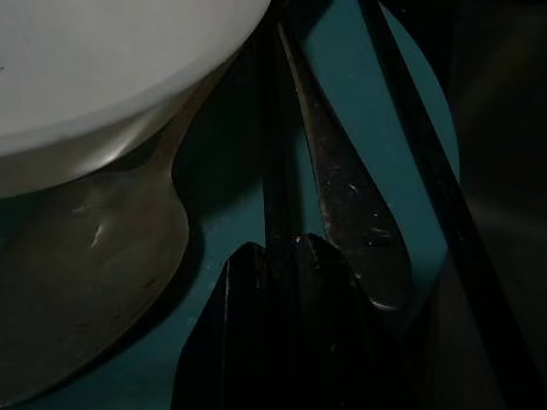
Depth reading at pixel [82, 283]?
103mm
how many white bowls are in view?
one
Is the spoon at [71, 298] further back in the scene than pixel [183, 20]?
No
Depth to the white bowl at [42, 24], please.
154mm
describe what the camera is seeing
A dim close-up of a white bowl, a large metal spoon, another metal utensil and thin dark sticks over a teal round surface, with black gripper fingers at the bottom.
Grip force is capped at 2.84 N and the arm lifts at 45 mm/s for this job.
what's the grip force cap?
2.84 N
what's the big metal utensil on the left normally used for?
scooping, serving or eating food
